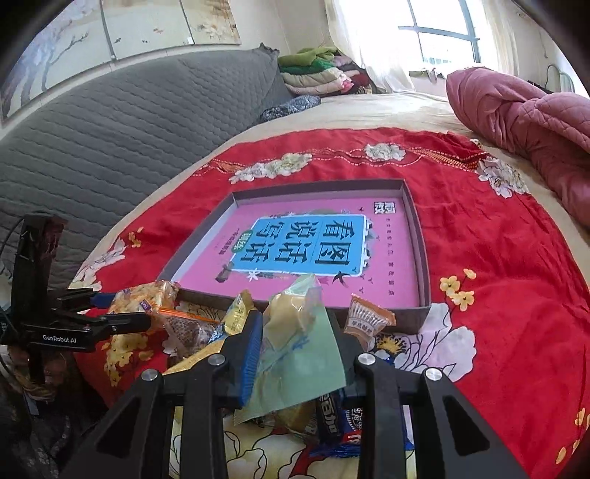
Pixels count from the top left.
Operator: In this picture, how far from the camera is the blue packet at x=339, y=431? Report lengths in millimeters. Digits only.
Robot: 98
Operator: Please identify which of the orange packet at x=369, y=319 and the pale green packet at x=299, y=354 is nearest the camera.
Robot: pale green packet
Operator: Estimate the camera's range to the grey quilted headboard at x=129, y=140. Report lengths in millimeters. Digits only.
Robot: 562
